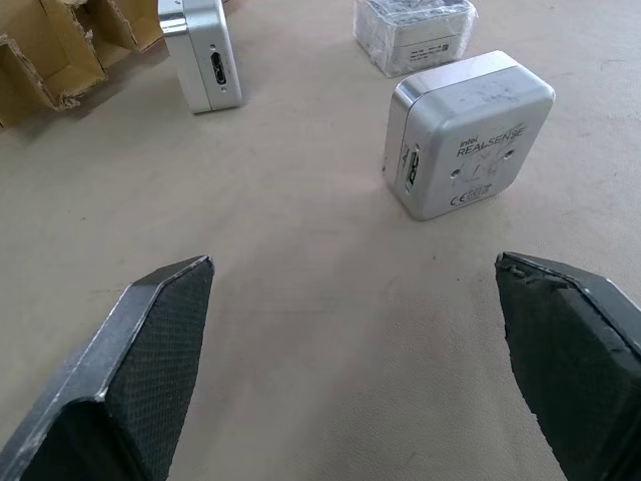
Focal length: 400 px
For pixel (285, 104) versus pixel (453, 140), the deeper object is pixel (285, 104).
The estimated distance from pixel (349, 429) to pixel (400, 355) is two centimetres.
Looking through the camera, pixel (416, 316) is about eleven centimetres away.
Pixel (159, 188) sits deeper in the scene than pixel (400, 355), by four centimetres.
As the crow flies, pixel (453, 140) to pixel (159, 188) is ten centimetres.
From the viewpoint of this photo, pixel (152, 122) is sixteen centimetres away.
